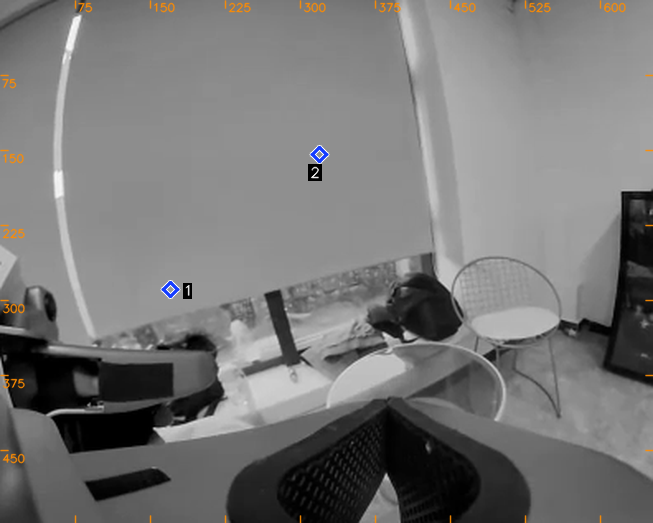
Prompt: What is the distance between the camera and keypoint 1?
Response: approximately 98.6cm

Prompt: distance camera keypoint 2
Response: approximately 109.8cm

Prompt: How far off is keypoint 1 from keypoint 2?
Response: approximately 84.4cm

